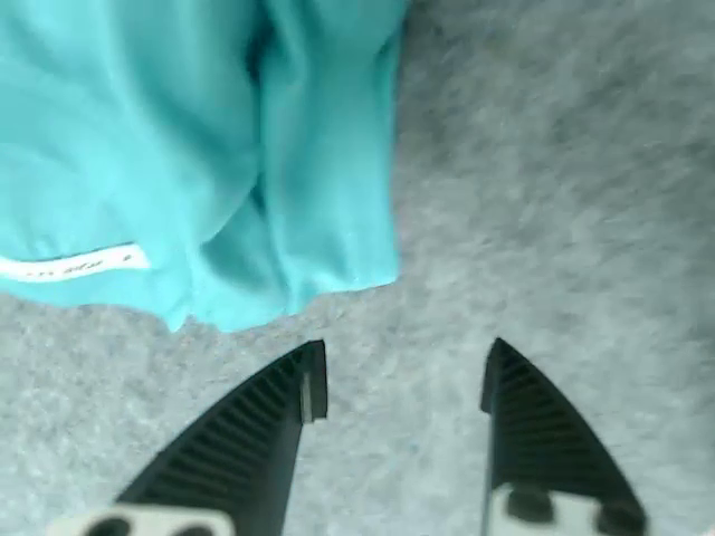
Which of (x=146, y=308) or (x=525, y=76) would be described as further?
(x=146, y=308)

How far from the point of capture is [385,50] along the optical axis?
16.2cm

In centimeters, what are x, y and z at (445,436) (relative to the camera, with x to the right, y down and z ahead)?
(3.8, 7.1, 21.6)

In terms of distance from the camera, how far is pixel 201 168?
0.528 feet

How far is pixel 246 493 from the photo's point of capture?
0.276 ft

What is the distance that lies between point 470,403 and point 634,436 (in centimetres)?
6.6

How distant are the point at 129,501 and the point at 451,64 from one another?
153 mm

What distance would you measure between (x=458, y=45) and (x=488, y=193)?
51 mm

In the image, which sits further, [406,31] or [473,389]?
[473,389]

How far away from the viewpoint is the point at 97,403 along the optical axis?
0.752 ft

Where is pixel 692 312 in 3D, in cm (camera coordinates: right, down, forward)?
(12.5, 1.6, 18.8)

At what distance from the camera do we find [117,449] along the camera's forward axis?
0.775ft

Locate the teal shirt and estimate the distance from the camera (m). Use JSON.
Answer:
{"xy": [223, 145], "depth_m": 0.164}

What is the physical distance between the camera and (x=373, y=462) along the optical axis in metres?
0.225

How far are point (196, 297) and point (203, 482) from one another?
0.388ft

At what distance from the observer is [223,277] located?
178 millimetres

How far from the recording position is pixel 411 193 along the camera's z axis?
0.603 ft

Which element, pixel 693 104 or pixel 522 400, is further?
pixel 693 104
